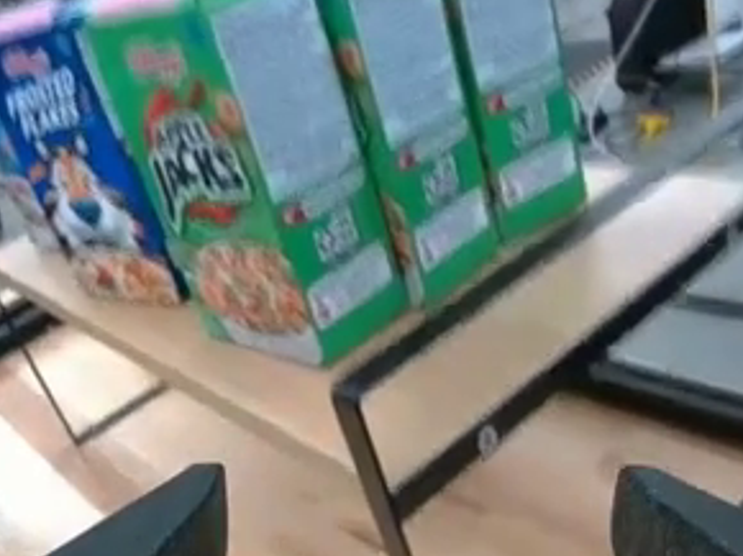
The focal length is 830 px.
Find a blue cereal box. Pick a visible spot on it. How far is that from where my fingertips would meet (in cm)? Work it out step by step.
Where the fingertips would meet: at (430, 502), depth ≈ 10.9 cm
Blue cereal box: at (57, 147), depth ≈ 34.8 cm
Ahead = object depth - fingertip depth = 34.8 - 10.9 = 23.9 cm
Right of the fingertips ≈ -13.3 cm
Down from the fingertips ≈ -10.8 cm
Distance = sqrt(ahead^2 + right^2 + down^2) = sqrt(23.9^2 + (-13.3)^2 + (-10.8)^2) = 29.4 cm
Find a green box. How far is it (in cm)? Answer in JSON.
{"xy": [506, 52], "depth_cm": 28.7}
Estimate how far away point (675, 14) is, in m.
3.095
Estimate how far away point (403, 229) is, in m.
0.280
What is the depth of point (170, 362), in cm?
31.8
